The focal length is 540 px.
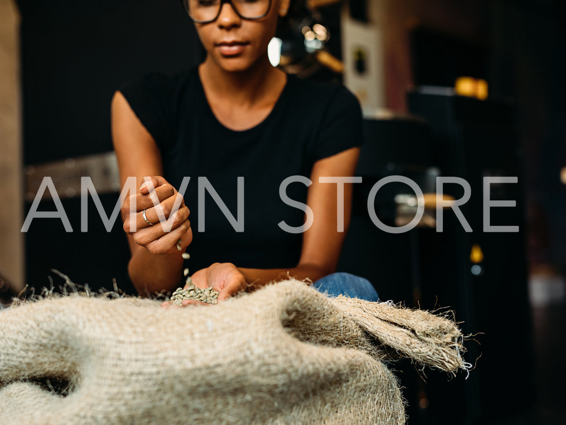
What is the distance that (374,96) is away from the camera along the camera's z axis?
386 centimetres

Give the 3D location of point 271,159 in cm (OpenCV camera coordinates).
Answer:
(-2, -9, 96)

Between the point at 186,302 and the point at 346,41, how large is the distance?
11.1 ft

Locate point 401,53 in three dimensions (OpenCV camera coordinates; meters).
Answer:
(0.95, -1.28, 4.31)

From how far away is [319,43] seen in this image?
2.10 m

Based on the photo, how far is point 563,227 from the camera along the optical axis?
6.05 meters

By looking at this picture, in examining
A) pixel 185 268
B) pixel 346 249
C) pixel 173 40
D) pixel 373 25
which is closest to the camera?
pixel 185 268

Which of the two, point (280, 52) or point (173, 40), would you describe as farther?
point (280, 52)

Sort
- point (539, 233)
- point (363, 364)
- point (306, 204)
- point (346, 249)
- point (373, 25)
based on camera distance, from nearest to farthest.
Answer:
point (363, 364)
point (306, 204)
point (346, 249)
point (373, 25)
point (539, 233)

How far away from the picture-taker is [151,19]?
1.57 meters

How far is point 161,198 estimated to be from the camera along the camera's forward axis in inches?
19.9

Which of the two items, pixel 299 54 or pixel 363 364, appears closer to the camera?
pixel 363 364

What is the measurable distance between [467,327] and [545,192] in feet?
14.7

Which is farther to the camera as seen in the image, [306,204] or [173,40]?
[173,40]

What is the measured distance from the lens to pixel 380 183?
6.34 feet

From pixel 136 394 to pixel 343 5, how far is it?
3639 millimetres

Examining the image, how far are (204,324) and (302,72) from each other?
187cm

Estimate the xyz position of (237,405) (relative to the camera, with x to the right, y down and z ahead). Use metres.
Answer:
(-0.04, 0.16, 0.43)

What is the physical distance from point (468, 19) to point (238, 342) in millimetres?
5505

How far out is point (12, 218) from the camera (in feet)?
9.44

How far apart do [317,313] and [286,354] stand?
9 cm

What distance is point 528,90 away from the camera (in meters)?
5.81

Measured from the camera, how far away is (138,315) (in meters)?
0.44
